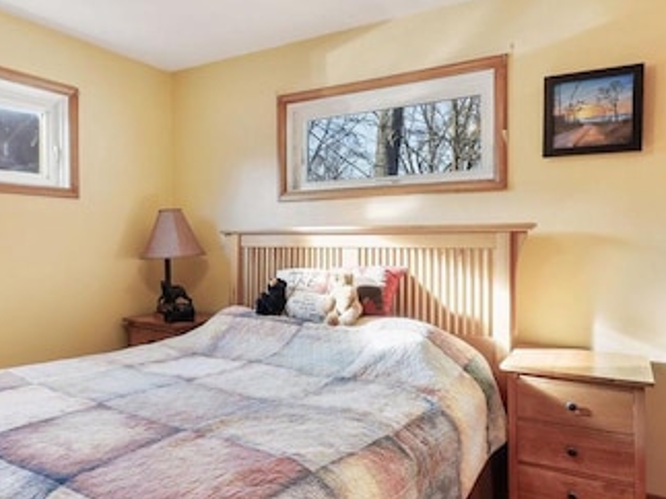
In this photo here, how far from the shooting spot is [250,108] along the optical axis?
3.46 meters

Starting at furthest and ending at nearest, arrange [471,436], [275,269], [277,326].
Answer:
[275,269], [277,326], [471,436]

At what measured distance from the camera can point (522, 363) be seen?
7.67 ft

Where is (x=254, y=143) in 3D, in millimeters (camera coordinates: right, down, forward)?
(-540, -691, 3440)

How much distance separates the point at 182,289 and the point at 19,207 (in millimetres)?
1095

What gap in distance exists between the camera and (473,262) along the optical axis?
2.69m

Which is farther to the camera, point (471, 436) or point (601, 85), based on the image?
point (601, 85)

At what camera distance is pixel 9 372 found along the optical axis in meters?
1.87

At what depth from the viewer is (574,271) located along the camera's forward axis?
267 centimetres

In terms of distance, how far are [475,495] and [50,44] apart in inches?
123

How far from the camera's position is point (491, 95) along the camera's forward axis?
2.84 metres

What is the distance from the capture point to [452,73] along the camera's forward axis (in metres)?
2.88

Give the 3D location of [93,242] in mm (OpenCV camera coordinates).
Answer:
(-1523, -45, 3147)

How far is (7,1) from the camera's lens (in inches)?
98.4

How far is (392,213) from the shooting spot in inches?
119

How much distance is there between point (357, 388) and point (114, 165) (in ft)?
7.48

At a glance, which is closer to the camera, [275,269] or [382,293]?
[382,293]

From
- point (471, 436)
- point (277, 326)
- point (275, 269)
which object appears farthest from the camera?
point (275, 269)

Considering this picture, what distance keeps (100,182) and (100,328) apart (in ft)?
3.06

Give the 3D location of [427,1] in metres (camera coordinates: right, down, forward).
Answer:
(0.45, -1.26, 2.85)

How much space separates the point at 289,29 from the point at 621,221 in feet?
6.48

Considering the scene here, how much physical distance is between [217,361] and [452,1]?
2.15 metres

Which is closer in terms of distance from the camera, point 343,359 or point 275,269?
point 343,359
